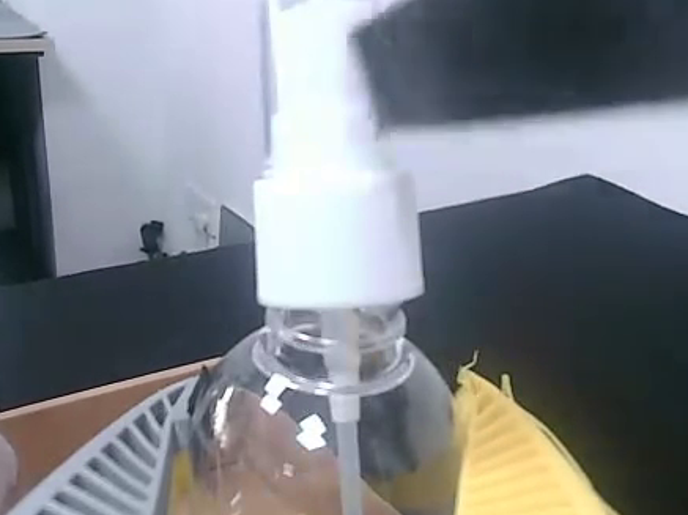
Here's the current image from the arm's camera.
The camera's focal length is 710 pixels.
<question>what's the gap in depth from the spot at (367, 473) to the spot at (257, 13)
(Unit: inches)</question>
<answer>45.3 inches.</answer>
<question>Compare the spot at (281, 192) with the spot at (43, 318): which one is closer to the camera?</question>
<answer>The spot at (281, 192).</answer>
<question>Out of the spot at (657, 293) and the spot at (408, 145), which is closer in?</question>
<answer>The spot at (657, 293).</answer>
